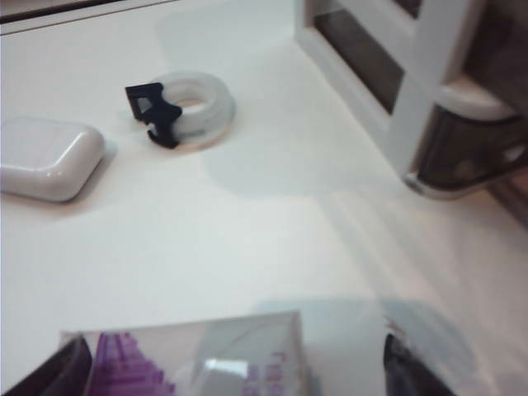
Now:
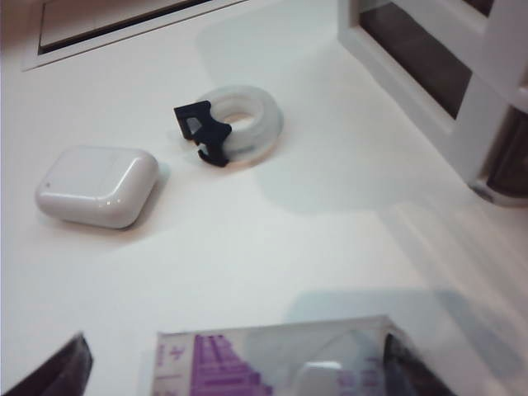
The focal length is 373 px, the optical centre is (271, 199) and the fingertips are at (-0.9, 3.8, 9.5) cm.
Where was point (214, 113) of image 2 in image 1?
[167, 96]
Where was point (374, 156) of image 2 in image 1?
[319, 148]
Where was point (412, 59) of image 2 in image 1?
[357, 60]
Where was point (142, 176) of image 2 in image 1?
[86, 151]
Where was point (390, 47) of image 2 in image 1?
[341, 49]
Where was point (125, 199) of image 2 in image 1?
[67, 172]
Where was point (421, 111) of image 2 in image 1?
[363, 109]
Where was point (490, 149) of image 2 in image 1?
[419, 144]
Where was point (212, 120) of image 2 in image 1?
[163, 102]
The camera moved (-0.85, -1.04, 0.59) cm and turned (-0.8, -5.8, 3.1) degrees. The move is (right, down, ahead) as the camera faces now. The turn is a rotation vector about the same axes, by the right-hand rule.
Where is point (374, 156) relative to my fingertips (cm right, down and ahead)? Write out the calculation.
Same point in image 1: (319, 148)
Lens distortion: small
Corrected for the turn = (319, 148) rotated by (0.8, 5.8, -3.1) degrees = (355, 138)
Disparity in x = 355 - 374 = -19 px
Pixels from centre = 355 - 271 = 84 px
Depth = (focal length × move right - pixels from centre × move ahead) / disparity = (373 × (-0.85) - 84 × 0.59) / (-19) = (-317.05 - 49.56) / (-19) = -366.61 / (-19) = 19.3 cm
Right of the camera = (x - centre x) × depth / focal length = (374 - 271) × 19.3 / 373 = 5.3 cm
Down from the camera = (y - centre y) × depth / focal length = (156 - 199) × 19.3 / 373 = -2.2 cm
Offset = (right, down, depth) - fingertips = (5.3, -2.2, 19.3) - (-0.9, 3.8, 9.5) = (6.2, -6.0, 9.8) cm
Between the fingers? no
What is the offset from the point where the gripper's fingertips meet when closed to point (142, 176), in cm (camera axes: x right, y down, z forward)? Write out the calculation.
Same point in image 1: (86, 151)
Lens distortion: small
Corrected for the turn = (86, 151) rotated by (0.8, 5.8, -3.1) degrees = (128, 157)
Disparity in y = 157 - 176 = -19 px
Pixels from centre = 157 - 199 = -42 px
Depth = (focal length × move down - pixels from centre × move ahead) / disparity = (373 × (-1.04) - (-42) × 0.59) / (-19) = (-387.92 - (-24.78)) / (-19) = -363.14 / (-19) = 19.1 cm
Right of the camera = (x - centre x) × depth / focal length = (142 - 271) × 19.1 / 373 = -6.6 cm
Down from the camera = (y - centre y) × depth / focal length = (176 - 199) × 19.1 / 373 = -1.2 cm
Offset = (right, down, depth) - fingertips = (-6.6, -1.2, 19.1) - (-0.9, 3.8, 9.5) = (-5.7, -5.0, 9.6) cm
Between the fingers? no
